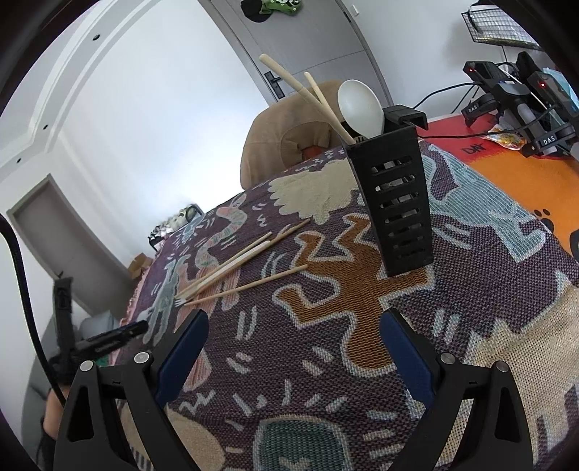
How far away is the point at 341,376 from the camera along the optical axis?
0.140m

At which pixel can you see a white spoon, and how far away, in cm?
[360,103], 13.6 cm

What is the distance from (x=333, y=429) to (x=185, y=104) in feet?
6.237

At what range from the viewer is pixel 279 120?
2.086 feet

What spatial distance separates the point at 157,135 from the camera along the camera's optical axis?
1421mm

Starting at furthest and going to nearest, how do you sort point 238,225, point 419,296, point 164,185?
point 164,185, point 238,225, point 419,296

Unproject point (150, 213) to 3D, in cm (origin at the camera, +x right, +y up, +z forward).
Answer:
(-144.6, 36.5, 191.4)

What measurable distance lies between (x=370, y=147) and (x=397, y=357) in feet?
0.359

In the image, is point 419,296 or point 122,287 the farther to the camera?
point 122,287

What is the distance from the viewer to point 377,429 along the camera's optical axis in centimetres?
10.0

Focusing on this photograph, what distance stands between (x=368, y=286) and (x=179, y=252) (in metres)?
0.436

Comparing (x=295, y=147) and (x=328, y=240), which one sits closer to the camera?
(x=328, y=240)

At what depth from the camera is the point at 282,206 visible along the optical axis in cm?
37.7

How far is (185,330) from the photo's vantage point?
8.7 centimetres

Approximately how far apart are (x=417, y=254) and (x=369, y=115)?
0.115 m

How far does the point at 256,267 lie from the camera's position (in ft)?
0.931

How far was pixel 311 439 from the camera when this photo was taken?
0.112m

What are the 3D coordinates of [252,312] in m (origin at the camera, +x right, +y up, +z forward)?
(-0.044, -0.067, 0.231)

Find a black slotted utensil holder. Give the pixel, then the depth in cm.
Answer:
(394,203), 13.5 cm
